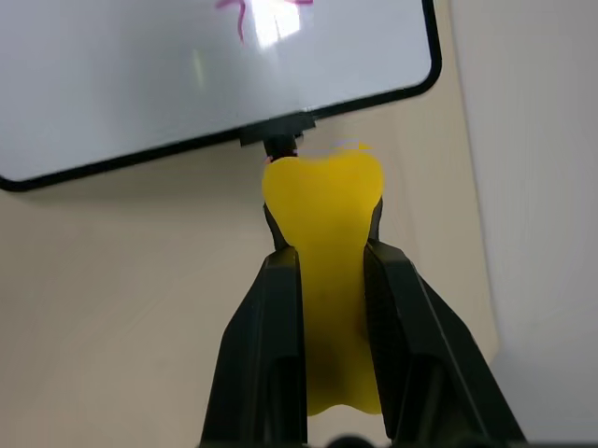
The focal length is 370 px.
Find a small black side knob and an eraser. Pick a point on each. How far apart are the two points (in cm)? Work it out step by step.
Small black side knob: at (279, 144), depth: about 13.6 cm
Eraser: at (323, 242), depth: about 9.6 cm
Difference across the image: about 3.6 cm
Depth difference = 13.6 - 9.6 = 4.0 cm
Distance = sqrt(difference across the image^2 + depth difference^2) = sqrt(3.6^2 + 4.0^2) = 5.4 cm
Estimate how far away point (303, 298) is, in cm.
9.1
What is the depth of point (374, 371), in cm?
8.2
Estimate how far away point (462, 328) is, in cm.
6.6
